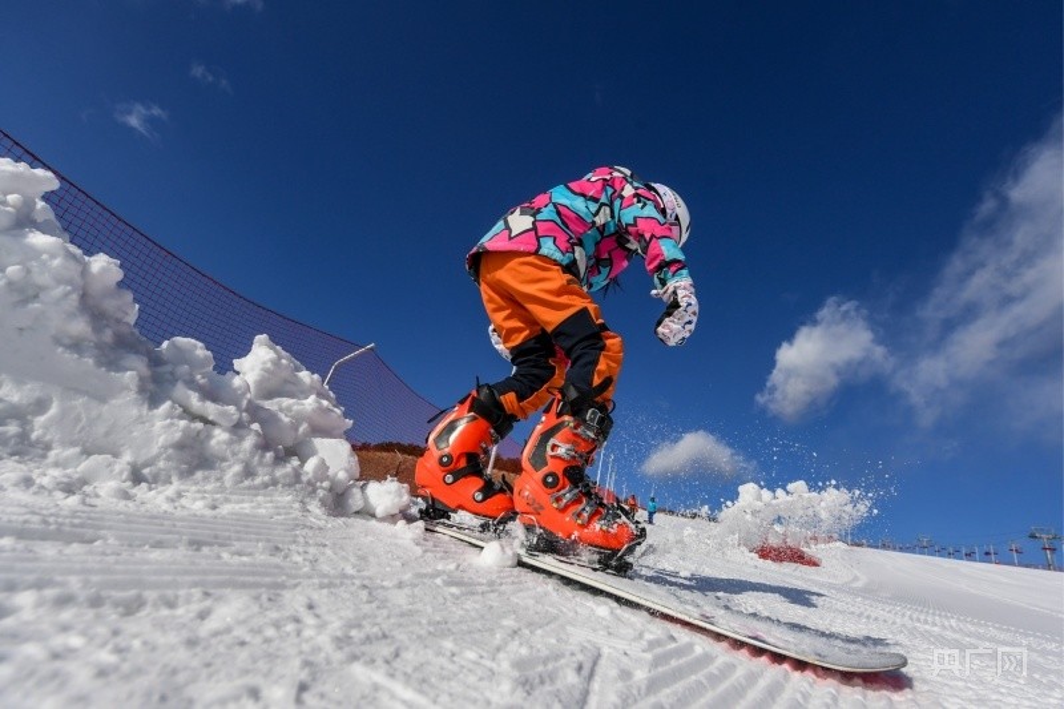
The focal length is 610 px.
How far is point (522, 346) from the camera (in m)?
1.769
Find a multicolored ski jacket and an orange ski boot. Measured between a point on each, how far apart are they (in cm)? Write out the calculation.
Multicolored ski jacket: at (593, 230), depth ~ 169.6 cm
Orange ski boot: at (569, 484), depth ~ 133.1 cm
Gap across the image ~ 63.4 cm
Depth gap = 169.6 - 133.1 = 36.5 cm
Total distance = sqrt(gap across the image**2 + depth gap**2) = sqrt(63.4**2 + 36.5**2) = 73.2 cm
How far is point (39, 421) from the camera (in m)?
1.082
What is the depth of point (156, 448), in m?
1.187
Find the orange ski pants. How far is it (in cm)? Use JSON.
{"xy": [543, 327], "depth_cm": 162.7}
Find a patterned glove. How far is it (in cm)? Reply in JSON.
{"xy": [677, 311], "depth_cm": 155.4}
